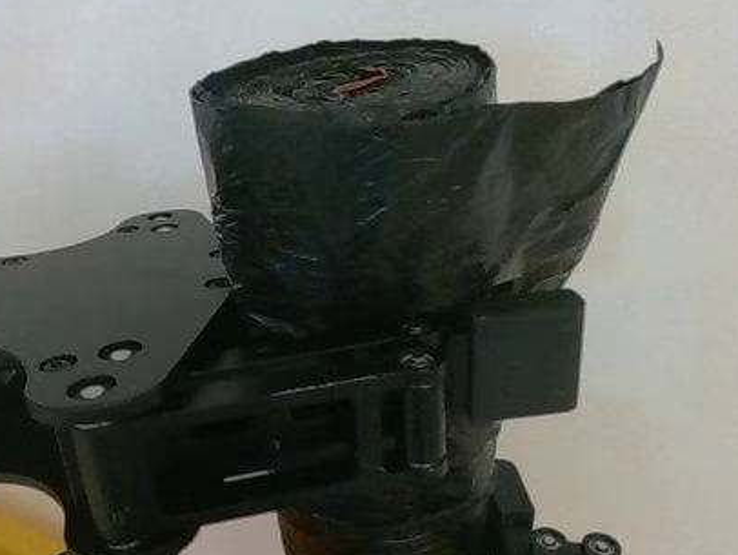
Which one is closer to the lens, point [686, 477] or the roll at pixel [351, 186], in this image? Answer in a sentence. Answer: Between the roll at pixel [351, 186] and point [686, 477], the nearer to the camera turns out to be the roll at pixel [351, 186].
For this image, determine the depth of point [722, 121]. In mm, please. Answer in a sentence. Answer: Point [722, 121] appears at a camera distance of 213 millimetres.
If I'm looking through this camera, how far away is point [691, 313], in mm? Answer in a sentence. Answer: In this image, the depth of point [691, 313] is roughly 231 millimetres.
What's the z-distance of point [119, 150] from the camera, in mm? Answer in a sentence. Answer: Point [119, 150] sits 286 millimetres from the camera.
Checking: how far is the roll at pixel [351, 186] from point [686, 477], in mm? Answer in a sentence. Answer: From the roll at pixel [351, 186] to point [686, 477] it is 206 millimetres.
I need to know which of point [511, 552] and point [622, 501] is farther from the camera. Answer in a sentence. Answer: Between point [511, 552] and point [622, 501], the greater distance from the camera belongs to point [622, 501].
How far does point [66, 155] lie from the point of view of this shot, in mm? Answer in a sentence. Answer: The z-distance from the camera to point [66, 155] is 297 millimetres.
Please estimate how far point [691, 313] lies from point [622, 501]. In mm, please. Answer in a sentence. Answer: From point [691, 313] to point [622, 501] it is 74 millimetres.
